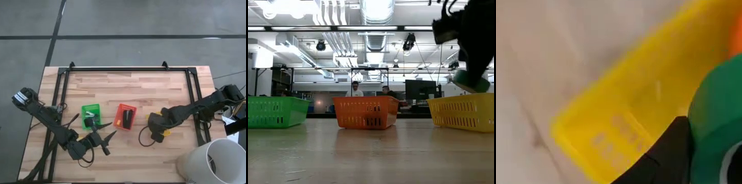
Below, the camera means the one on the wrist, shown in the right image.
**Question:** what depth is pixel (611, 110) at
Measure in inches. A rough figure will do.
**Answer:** It's about 7 inches away.

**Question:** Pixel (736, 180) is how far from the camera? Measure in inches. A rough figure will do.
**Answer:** Pixel (736, 180) sits about 3 inches away.

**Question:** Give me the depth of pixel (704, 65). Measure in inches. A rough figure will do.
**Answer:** Maybe 7 inches.

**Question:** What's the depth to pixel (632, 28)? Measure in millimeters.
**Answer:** I'd estimate 178 millimeters.

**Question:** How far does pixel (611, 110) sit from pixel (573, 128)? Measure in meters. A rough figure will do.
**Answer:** Roughly 0.03 meters in a straight line.

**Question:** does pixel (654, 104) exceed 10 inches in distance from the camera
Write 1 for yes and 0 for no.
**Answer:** 0

